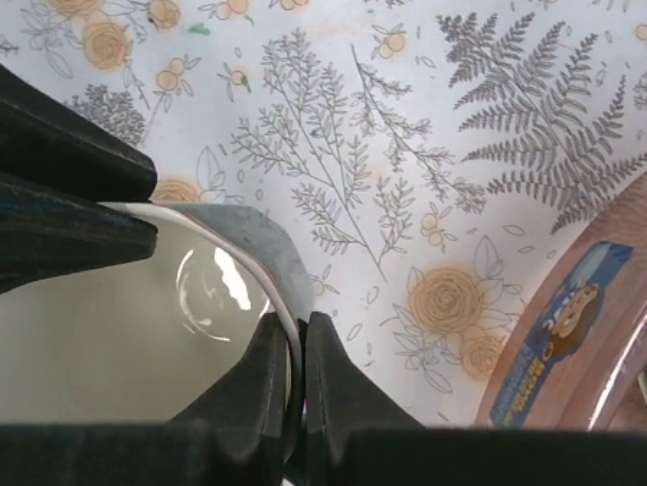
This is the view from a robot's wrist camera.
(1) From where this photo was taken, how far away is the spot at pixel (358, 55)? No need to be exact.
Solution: About 33 centimetres.
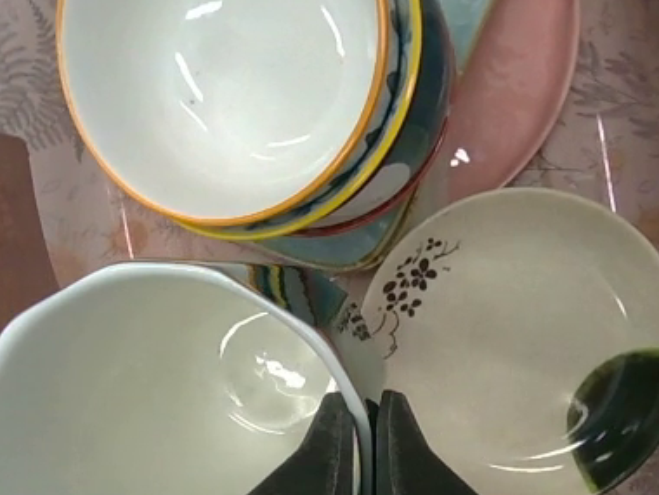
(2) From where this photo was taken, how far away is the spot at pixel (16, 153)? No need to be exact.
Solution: About 33 centimetres.
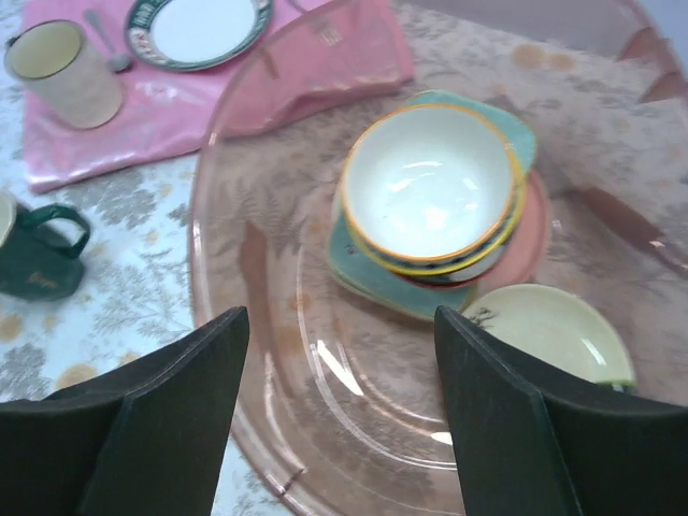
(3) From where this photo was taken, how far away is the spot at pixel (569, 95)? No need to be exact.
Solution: About 47 centimetres.
